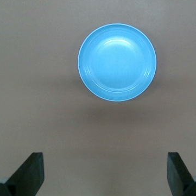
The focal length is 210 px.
Input: up or down, tool frame, gripper line to the blue plate at (x=117, y=62), how far
Roughly is fine.
Output: Up: 7 cm.
Input: Along the line the hand is pointing, how far ahead of the fingertips does the blue plate at (x=117, y=62) lie? Roughly is fine.
Output: 39 cm.
